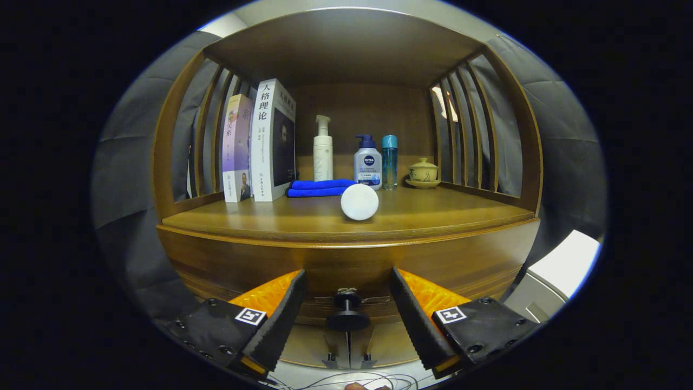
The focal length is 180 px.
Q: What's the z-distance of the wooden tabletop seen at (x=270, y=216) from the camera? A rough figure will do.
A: 19 cm
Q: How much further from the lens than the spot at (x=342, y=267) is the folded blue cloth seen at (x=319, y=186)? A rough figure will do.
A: 19 cm
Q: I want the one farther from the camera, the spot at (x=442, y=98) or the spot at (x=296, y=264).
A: the spot at (x=442, y=98)
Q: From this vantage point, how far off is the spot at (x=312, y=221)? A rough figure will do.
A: 18 cm
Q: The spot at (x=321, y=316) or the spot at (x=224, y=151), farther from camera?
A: the spot at (x=224, y=151)
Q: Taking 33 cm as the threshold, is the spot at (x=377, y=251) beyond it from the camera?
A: no
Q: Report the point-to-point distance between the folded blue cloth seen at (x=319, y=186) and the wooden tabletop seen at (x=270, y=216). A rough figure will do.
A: 15 cm
